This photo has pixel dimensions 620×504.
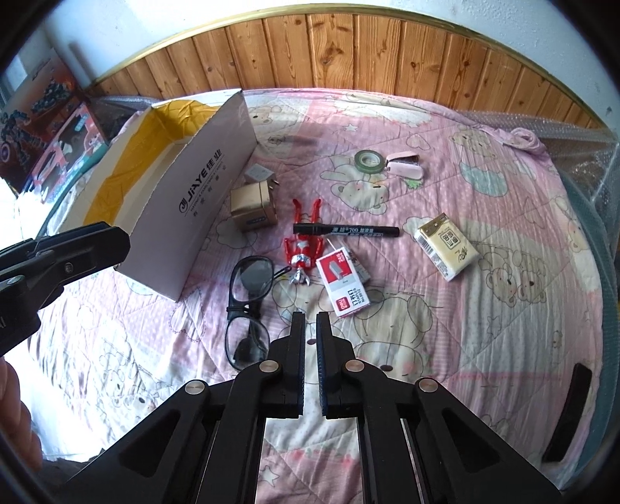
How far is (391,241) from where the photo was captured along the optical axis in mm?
294

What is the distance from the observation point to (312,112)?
0.430m

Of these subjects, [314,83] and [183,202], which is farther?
[314,83]

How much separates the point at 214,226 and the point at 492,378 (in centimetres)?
43.5

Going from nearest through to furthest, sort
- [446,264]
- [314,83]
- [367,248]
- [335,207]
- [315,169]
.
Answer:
[446,264] < [367,248] < [335,207] < [315,169] < [314,83]

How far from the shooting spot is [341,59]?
14.46 inches

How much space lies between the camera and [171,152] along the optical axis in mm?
424

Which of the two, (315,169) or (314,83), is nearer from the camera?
(315,169)

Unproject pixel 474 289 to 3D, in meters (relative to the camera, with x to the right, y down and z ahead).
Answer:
(0.215, 0.042, 0.251)

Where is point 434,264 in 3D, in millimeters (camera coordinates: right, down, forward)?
(162, 9, 273)

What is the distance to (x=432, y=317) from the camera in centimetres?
24.6

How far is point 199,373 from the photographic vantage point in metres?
0.242

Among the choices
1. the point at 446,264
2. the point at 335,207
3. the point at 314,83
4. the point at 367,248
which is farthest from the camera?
the point at 314,83

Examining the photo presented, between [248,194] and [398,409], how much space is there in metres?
0.282

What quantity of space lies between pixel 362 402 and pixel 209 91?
2.309 feet

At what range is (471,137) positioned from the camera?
37.5 cm

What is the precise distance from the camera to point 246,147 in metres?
0.364

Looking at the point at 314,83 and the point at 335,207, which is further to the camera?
the point at 314,83

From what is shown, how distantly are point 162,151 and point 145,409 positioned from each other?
48.3 cm

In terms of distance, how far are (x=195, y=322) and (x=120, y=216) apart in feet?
0.941

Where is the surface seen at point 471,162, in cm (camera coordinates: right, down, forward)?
(30.8, -17.7, 34.3)

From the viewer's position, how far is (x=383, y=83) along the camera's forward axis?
0.399m

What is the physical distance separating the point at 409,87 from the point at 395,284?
433 millimetres
